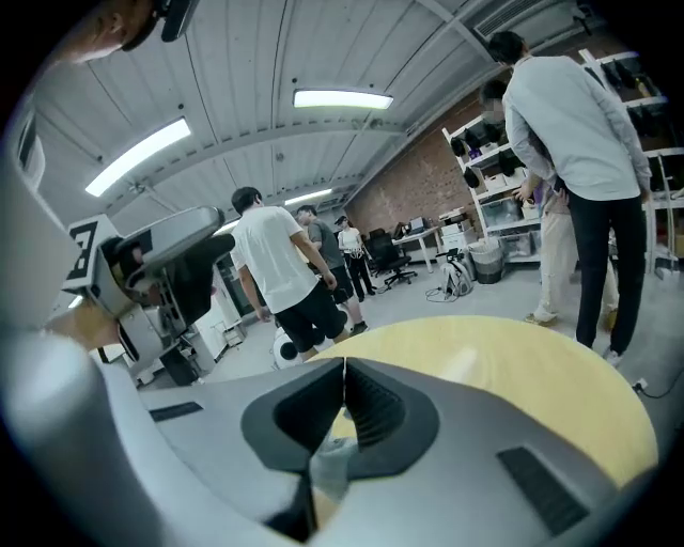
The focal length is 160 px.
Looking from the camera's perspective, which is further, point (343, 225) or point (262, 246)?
point (343, 225)

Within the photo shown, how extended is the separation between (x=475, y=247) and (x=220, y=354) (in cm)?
471.7

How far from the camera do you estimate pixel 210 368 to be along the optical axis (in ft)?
7.325

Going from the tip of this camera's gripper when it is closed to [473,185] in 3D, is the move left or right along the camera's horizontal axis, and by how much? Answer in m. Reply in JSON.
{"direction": "right", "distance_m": 1.574}

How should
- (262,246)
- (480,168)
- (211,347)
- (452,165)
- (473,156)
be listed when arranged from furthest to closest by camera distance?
(211,347) > (452,165) > (480,168) > (473,156) > (262,246)

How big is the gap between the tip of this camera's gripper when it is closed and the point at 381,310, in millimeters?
2326

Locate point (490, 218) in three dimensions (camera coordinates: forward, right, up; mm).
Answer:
(1542, 1800, 742)

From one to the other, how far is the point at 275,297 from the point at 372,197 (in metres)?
4.261

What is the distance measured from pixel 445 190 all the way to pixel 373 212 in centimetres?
233.6

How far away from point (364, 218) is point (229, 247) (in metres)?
5.290

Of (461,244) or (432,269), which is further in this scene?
(432,269)

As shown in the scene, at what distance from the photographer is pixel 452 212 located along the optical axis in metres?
2.152

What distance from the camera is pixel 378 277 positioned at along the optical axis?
4132 mm

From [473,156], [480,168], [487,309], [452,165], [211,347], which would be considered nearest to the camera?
[487,309]

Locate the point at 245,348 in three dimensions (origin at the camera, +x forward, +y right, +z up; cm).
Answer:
(272.1, -193.9, -137.8)

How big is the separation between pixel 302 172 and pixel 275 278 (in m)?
3.193

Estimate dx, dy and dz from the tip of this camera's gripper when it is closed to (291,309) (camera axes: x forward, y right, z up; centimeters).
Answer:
(87.8, -33.1, -14.4)

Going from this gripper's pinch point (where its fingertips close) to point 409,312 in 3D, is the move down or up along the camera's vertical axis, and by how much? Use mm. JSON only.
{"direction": "down", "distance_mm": 375}

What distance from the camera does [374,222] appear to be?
471.8 cm

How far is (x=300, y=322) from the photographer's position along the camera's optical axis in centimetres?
101.0

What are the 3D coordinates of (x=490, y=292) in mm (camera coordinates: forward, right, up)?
(1430, 1599, -154)

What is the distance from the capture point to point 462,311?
1436 mm

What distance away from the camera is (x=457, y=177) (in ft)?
6.924

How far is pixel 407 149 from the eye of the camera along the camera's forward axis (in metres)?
2.636

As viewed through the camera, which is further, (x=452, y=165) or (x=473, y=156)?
(x=452, y=165)

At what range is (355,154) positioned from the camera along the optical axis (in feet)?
10.088

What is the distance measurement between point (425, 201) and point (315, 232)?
100.13 inches
